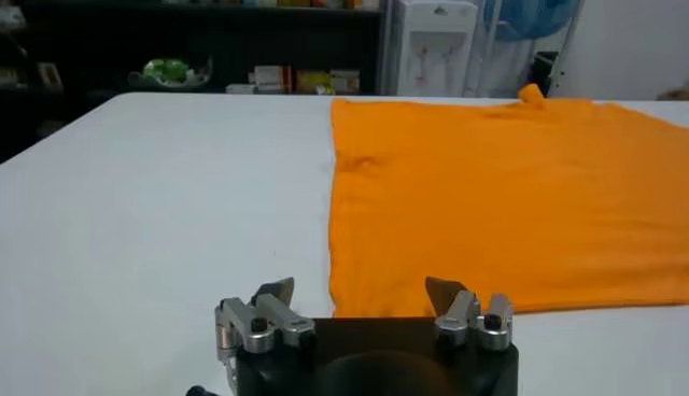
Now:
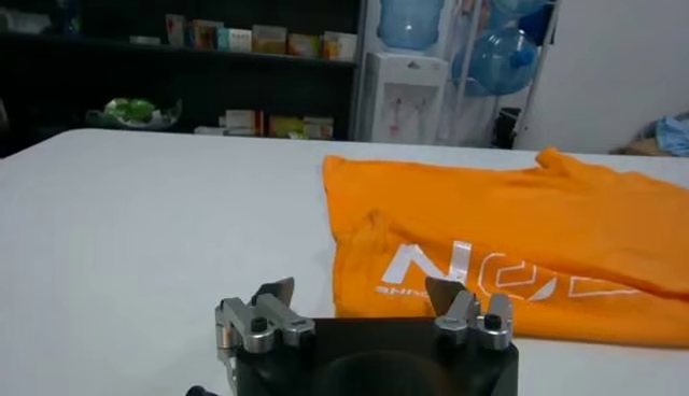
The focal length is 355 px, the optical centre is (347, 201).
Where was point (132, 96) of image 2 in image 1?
[170, 56]
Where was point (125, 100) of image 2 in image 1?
[161, 61]
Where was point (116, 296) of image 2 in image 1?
[169, 222]
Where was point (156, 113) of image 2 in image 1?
[190, 72]
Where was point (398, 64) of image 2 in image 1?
[425, 10]
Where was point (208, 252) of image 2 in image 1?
[235, 192]
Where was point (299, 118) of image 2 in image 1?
[326, 72]
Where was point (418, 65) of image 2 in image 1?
[445, 10]
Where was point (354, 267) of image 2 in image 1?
[349, 202]
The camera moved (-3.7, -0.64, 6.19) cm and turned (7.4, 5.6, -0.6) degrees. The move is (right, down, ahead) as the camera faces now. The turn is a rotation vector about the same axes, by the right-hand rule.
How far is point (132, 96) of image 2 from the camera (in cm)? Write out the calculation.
In image 1: (170, 56)
Lens distortion: small
With the camera's turn undone = (170, 56) rotated by (-7.4, -5.6, 0.6) degrees = (135, 99)
Disparity in x = 135 - 132 = 3 px, too small to triangulate
Depth by eye ≈ 169.8 cm
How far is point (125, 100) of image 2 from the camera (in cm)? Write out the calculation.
In image 1: (161, 61)
Lens distortion: small
With the camera's turn undone = (161, 61) rotated by (-7.4, -5.6, 0.6) degrees = (125, 103)
Disparity in y = 103 - 100 = 3 px, too small to triangulate
Depth by eye ≈ 152.0 cm
